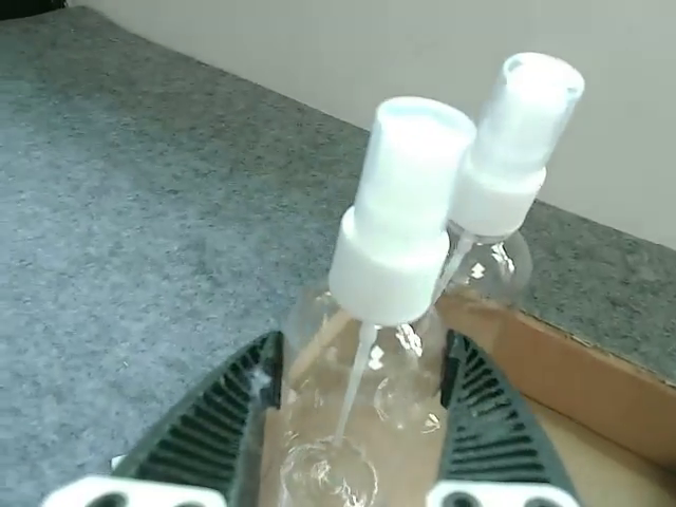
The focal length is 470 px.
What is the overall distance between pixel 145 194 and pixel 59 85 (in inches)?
7.04

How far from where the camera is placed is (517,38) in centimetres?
28.9

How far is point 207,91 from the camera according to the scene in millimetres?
406

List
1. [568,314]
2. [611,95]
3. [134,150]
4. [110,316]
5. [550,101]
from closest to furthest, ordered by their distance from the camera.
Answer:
[550,101] < [110,316] < [568,314] < [611,95] < [134,150]

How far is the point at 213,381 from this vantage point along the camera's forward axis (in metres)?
0.096

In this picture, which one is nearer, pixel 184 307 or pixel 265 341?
pixel 265 341

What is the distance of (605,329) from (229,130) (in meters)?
0.283

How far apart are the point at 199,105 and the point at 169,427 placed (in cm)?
35.2

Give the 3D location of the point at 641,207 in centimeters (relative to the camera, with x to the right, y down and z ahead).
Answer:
(18.1, -2.9, 29.7)

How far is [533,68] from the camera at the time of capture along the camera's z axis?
0.103 m

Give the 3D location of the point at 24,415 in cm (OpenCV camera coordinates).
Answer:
(-12.6, 6.3, 18.5)

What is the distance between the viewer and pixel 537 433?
0.083 meters

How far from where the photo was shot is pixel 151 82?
40.7cm

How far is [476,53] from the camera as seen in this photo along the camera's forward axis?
30.7 cm

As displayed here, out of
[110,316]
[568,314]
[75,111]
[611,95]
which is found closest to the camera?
[110,316]

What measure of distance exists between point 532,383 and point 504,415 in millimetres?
129

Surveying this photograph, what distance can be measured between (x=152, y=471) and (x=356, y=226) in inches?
2.07

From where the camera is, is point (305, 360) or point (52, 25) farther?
point (52, 25)

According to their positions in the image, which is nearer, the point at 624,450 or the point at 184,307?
the point at 624,450

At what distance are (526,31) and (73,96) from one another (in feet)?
1.110

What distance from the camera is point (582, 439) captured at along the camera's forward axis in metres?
0.197

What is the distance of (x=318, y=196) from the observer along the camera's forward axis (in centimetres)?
30.9

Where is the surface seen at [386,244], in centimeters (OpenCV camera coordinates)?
(0.7, -0.2, 8.8)
